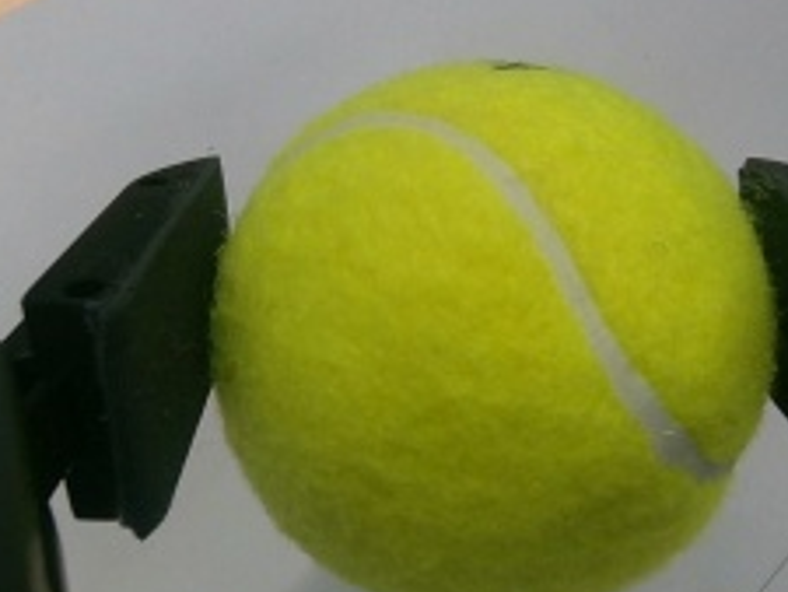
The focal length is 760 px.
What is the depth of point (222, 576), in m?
0.189
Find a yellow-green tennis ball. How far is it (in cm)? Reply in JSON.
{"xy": [495, 320], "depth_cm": 7.7}
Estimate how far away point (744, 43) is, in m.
0.278
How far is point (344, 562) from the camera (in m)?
0.089
